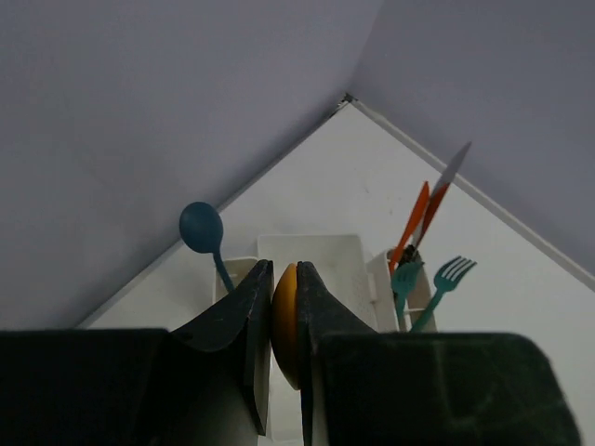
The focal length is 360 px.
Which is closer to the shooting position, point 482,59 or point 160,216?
point 160,216

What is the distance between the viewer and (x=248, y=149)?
509 mm

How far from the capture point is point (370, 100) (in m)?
0.681

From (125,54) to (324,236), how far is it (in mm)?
258

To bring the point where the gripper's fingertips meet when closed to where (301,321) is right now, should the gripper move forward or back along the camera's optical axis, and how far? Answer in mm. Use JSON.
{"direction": "back", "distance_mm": 65}

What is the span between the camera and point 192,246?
0.957ft

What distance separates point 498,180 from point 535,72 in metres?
0.193

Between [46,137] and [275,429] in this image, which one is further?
[275,429]

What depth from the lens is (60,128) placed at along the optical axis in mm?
240

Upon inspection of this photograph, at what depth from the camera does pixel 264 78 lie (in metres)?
0.414

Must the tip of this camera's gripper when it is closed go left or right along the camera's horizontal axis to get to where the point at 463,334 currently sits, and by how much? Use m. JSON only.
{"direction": "right", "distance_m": 0.021}

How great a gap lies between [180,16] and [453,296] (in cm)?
48.1

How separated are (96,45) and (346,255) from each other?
332 millimetres

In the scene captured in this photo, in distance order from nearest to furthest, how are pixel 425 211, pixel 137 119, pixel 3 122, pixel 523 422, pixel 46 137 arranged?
pixel 523 422 → pixel 3 122 → pixel 46 137 → pixel 137 119 → pixel 425 211

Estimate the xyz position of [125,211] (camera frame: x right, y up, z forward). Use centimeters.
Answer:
(-17.8, 1.7, 36.7)

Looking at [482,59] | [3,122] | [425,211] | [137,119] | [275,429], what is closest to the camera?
[3,122]

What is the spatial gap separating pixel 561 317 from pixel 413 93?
0.427 m

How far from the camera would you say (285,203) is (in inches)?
21.18

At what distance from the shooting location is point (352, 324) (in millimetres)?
81

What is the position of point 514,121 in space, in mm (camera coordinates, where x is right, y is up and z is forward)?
(321, 160, 539)

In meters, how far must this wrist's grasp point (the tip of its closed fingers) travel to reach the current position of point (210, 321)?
0.067

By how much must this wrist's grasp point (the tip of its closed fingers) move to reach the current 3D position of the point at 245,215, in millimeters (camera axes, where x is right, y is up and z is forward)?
(-71, 35, 366)

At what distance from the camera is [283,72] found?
17.29 inches

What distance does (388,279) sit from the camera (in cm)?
35.5

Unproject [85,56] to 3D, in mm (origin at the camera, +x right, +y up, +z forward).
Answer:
(-131, 105, 220)

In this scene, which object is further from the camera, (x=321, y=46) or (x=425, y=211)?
(x=321, y=46)

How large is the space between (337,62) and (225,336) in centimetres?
57.3
